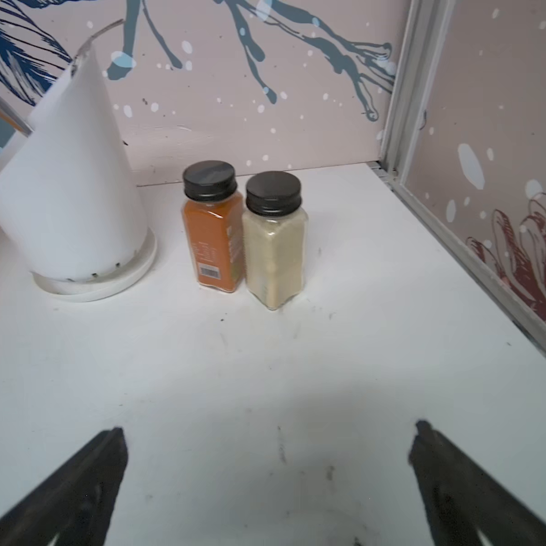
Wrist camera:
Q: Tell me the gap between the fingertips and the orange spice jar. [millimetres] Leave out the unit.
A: 188
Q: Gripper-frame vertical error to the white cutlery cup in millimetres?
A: up by 23
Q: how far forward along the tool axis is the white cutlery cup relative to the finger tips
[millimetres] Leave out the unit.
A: 181
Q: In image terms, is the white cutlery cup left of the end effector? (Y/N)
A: Y.
